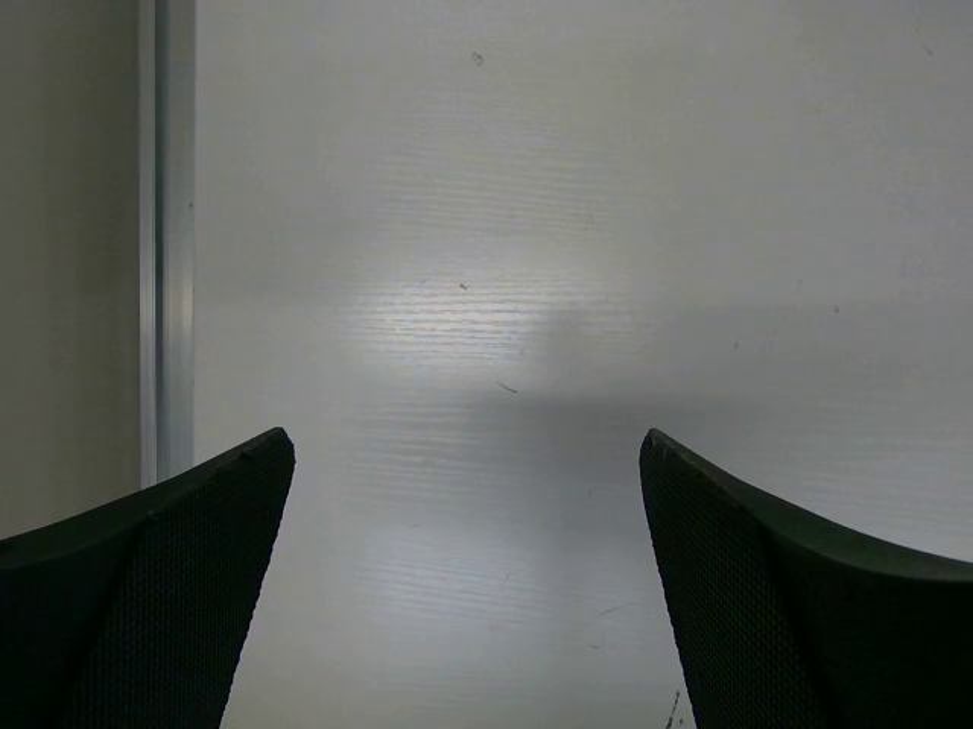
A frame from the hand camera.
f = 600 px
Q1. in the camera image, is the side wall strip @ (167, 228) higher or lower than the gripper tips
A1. In the camera image, the side wall strip @ (167, 228) appears higher than the gripper tips.

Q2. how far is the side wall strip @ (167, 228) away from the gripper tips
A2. Estimated at 26 centimetres.

